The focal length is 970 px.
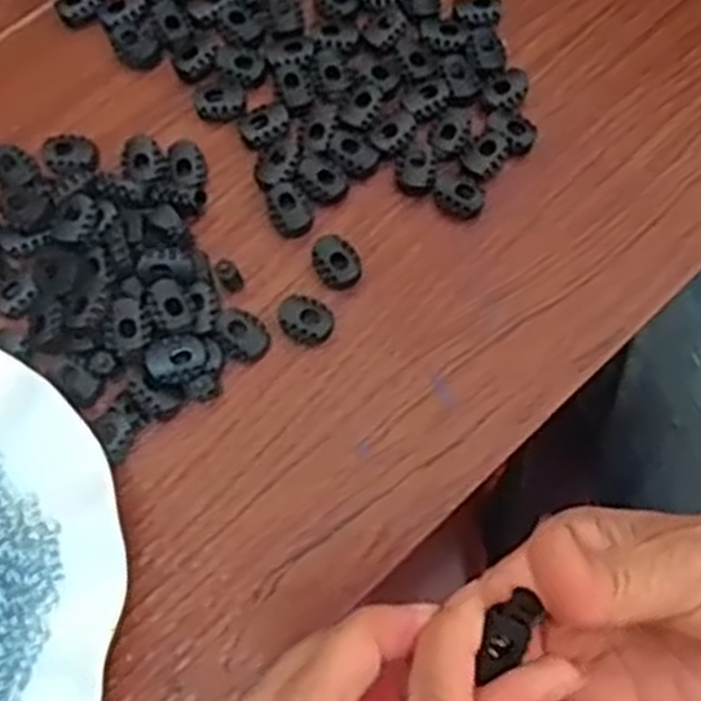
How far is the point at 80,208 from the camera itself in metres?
0.394

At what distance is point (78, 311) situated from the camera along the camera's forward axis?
1.234 ft

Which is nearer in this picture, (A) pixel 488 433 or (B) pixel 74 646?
(B) pixel 74 646

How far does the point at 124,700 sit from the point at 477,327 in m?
0.191

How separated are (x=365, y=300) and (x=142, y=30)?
0.514ft

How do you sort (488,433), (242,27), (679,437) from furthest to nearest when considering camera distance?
(679,437), (242,27), (488,433)

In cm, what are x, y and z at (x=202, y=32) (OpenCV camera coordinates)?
(-6.5, -14.0, 42.5)

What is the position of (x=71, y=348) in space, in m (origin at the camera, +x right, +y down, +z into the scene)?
(-0.108, -0.001, 0.384)

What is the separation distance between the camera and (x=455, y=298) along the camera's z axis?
15.59 inches

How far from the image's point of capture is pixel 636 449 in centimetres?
51.2

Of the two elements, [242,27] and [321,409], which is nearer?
[321,409]

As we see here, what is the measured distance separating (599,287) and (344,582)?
15.5 centimetres

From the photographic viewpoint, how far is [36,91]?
16.83 inches

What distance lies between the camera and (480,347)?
1.273 feet

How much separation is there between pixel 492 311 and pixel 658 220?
82mm

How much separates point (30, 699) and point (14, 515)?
2.43 inches

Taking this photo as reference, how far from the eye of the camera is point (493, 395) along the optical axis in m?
0.382

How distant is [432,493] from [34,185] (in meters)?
0.203

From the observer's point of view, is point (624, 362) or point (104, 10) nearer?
point (104, 10)

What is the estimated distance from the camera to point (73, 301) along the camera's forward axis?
0.382 metres

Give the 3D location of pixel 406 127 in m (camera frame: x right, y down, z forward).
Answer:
(0.024, -0.095, 0.409)

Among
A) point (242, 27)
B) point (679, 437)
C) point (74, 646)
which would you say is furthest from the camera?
point (679, 437)

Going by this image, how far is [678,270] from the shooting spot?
397 millimetres
